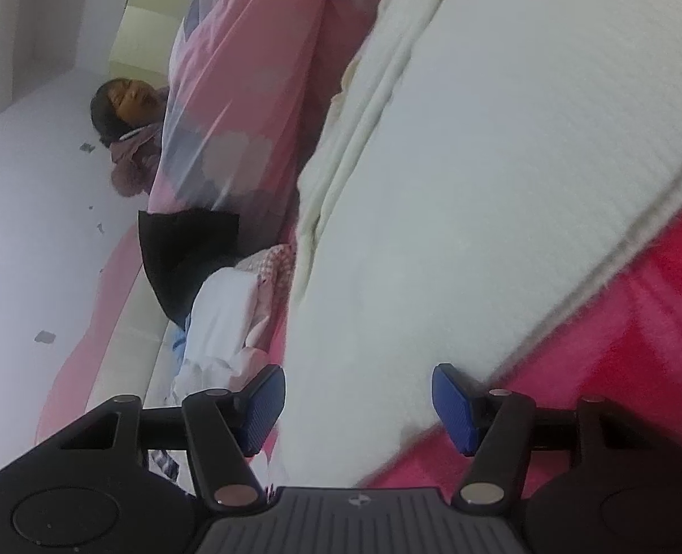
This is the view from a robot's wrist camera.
The camera is separated from the spot at (118, 19) by 7.2 feet.
The distance from the camera to the spot at (587, 322) is 0.4 feet.
The camera sees the spot at (133, 380) at a depth of 4.3 feet.
Comparing how far the spot at (299, 5) and the spot at (85, 183) are from the camera, the nearer is the spot at (299, 5).
Seen from the camera, the spot at (118, 369) lies at a depth of 4.3 feet.
